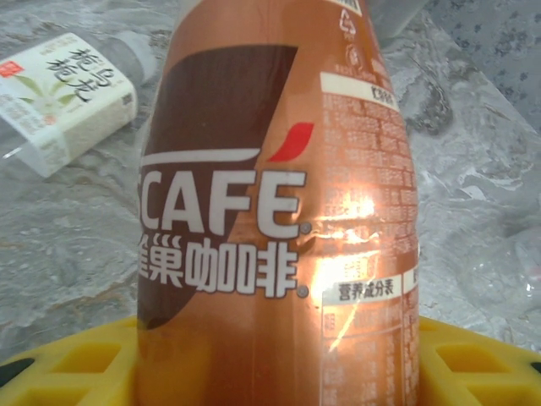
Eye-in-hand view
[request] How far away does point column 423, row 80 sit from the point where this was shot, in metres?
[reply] 0.461
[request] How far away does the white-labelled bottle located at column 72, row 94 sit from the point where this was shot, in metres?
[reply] 0.215
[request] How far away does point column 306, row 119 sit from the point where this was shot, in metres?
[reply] 0.048
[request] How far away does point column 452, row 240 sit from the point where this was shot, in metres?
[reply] 0.343
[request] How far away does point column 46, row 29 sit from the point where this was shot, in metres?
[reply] 0.287
